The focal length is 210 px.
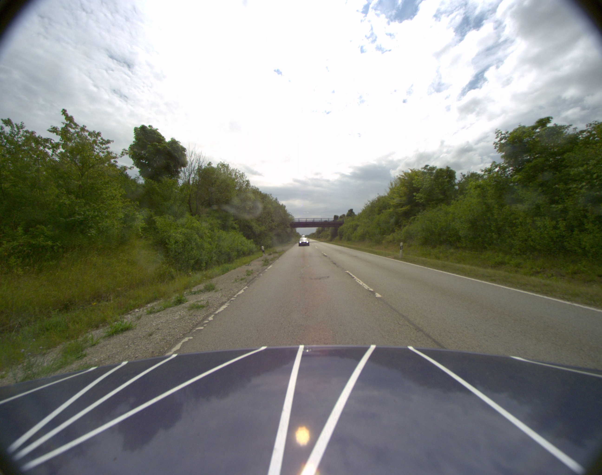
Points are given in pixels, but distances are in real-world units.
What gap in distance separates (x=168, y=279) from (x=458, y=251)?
644 inches

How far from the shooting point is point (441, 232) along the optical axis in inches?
592

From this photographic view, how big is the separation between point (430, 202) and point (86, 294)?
26418mm

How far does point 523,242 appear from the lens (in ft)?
30.7

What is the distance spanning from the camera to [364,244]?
32.6m

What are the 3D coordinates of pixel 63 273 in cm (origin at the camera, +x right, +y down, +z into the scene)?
(-673, 96, 596)

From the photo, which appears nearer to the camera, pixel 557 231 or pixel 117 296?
pixel 117 296

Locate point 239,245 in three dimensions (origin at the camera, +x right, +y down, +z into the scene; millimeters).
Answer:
(-4934, 402, 16645)

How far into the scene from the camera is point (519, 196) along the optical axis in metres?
10.5

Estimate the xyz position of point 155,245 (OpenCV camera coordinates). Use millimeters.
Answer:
(-7378, 310, 10668)

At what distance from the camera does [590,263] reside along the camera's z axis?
737 cm

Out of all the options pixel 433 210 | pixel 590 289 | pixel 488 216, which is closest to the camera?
pixel 590 289

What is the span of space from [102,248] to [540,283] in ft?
49.4

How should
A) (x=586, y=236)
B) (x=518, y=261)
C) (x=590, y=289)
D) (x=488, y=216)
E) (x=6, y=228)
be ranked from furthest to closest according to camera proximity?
1. (x=488, y=216)
2. (x=518, y=261)
3. (x=586, y=236)
4. (x=590, y=289)
5. (x=6, y=228)

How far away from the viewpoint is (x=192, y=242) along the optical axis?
36.9 feet

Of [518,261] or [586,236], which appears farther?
[518,261]

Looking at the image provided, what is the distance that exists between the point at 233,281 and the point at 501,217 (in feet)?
43.7

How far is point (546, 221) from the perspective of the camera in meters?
9.35

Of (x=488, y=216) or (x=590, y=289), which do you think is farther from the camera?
(x=488, y=216)

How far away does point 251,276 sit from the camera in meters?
9.45

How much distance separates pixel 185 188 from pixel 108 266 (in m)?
8.32

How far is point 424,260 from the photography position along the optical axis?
1463 cm

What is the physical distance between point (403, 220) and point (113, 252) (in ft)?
87.6
